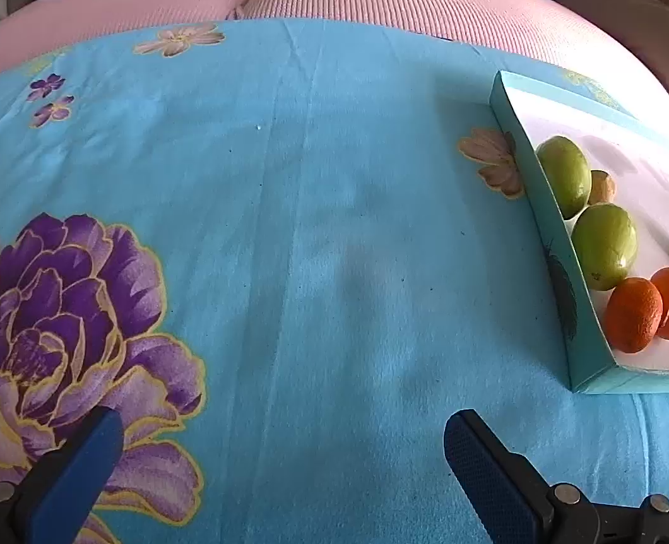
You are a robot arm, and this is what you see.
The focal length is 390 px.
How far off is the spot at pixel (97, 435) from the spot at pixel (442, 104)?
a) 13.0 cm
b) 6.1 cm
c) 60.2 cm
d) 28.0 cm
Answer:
d
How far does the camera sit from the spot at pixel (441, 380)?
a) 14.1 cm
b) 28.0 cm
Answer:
a
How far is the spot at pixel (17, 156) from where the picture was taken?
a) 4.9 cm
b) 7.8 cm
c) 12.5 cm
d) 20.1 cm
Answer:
d
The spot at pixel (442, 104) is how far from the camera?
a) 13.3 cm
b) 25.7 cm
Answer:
b
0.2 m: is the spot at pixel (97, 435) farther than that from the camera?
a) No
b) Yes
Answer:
a
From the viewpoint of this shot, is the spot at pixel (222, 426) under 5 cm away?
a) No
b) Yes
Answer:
a
